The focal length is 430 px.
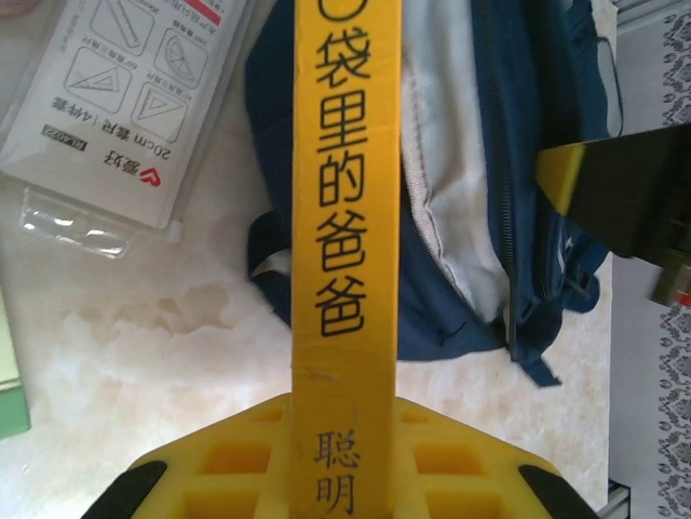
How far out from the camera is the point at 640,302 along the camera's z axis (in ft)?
2.06

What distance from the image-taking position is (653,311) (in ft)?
2.01

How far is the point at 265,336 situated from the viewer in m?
0.26

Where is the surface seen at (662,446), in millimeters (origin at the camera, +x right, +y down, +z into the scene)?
(461, 259, 597)

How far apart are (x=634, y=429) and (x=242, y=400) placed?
25.21 inches

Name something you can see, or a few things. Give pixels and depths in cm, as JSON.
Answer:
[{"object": "yellow book", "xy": [346, 216], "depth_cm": 5.5}, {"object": "bag", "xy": [540, 130], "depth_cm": 22.7}]

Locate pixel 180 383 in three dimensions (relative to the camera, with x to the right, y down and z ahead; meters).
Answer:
(-0.087, 0.066, 0.233)

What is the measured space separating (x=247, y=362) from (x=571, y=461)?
18.57 inches

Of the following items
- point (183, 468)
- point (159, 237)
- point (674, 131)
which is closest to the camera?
point (183, 468)

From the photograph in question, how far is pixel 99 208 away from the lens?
206 millimetres

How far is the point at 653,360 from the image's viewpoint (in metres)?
0.61

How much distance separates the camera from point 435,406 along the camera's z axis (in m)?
0.36

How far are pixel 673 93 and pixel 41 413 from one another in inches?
32.24

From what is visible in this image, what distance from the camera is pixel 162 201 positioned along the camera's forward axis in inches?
8.83

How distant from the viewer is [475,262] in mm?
221

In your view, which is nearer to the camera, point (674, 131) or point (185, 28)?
point (674, 131)

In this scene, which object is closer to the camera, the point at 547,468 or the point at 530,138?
the point at 547,468

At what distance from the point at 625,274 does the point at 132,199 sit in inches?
27.18
